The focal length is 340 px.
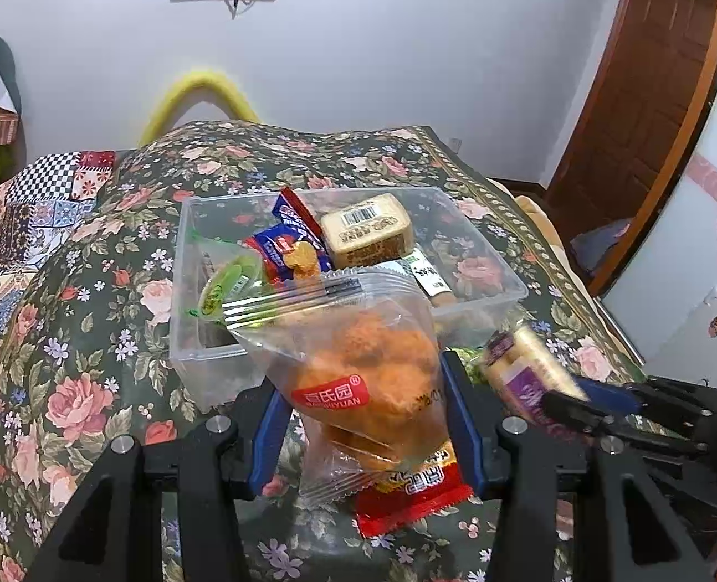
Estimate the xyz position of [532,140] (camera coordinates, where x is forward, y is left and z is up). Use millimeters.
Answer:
(1793, -1093, 940)

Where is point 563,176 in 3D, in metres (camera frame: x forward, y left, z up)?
(1.854, -1.349, 0.737)

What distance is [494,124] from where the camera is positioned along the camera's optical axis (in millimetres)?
1636

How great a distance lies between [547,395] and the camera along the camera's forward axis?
173mm

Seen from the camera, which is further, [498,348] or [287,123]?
[287,123]

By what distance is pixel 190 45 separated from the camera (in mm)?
919

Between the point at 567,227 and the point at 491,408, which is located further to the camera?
the point at 567,227

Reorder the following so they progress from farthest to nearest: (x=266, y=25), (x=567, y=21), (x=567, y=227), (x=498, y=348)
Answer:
(x=567, y=227), (x=567, y=21), (x=266, y=25), (x=498, y=348)

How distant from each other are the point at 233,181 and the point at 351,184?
0.17m

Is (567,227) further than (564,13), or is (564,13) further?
(567,227)

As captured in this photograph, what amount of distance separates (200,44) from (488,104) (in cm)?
143.9

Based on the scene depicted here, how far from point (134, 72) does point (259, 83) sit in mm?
532

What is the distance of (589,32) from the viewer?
1.24 m

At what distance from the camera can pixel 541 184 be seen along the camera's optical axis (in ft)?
6.75

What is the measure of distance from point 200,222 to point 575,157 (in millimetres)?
2244

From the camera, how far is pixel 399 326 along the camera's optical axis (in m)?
0.11

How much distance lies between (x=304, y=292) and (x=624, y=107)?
2205 millimetres

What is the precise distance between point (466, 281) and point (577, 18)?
210.6 cm

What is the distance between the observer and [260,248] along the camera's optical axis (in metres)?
0.24

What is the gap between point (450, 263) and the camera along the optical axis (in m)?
0.33

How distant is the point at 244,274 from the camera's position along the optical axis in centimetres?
20.3

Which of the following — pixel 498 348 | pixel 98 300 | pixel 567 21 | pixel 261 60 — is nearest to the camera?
pixel 498 348

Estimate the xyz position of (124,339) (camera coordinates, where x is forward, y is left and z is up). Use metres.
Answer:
(0.235, 0.196, -0.043)
